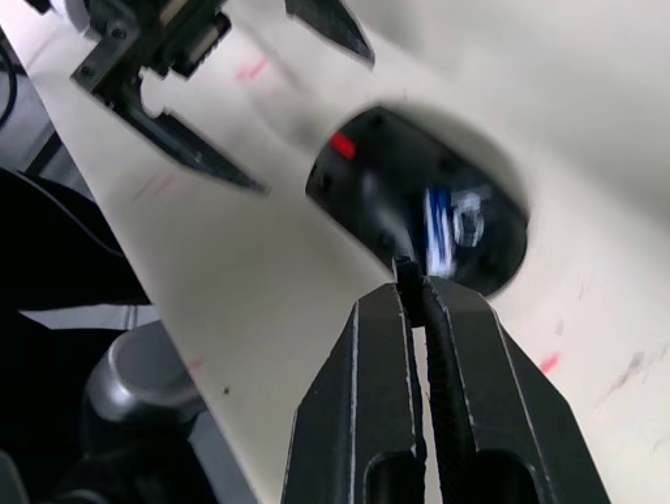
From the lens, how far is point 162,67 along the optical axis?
23.2 cm

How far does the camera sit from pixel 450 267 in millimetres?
202

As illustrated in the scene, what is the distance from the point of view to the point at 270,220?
26.8cm

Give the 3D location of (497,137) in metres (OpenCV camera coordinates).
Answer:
(0.073, -0.051, 0.225)

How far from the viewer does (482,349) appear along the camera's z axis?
0.234ft

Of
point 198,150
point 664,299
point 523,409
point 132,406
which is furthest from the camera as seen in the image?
point 132,406

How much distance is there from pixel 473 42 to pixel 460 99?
30mm

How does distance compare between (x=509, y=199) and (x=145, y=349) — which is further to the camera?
(x=145, y=349)

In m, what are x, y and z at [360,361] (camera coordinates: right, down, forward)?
(0.003, 0.015, 0.070)

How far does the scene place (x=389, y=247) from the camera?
0.697 ft

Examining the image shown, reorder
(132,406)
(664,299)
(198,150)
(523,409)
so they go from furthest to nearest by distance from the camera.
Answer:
(132,406)
(198,150)
(664,299)
(523,409)

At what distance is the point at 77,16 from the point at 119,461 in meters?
0.297

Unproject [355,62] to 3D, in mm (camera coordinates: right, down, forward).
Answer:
(11, -100, 270)

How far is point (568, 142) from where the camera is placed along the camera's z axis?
211 millimetres

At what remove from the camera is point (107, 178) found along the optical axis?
341mm

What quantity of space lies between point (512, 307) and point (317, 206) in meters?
0.107

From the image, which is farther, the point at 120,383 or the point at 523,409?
the point at 120,383

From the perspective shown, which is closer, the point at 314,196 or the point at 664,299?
the point at 664,299

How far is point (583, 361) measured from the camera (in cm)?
18.7

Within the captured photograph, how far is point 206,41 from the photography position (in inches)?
9.57

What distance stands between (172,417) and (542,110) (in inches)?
14.56

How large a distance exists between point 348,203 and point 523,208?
7.5 centimetres
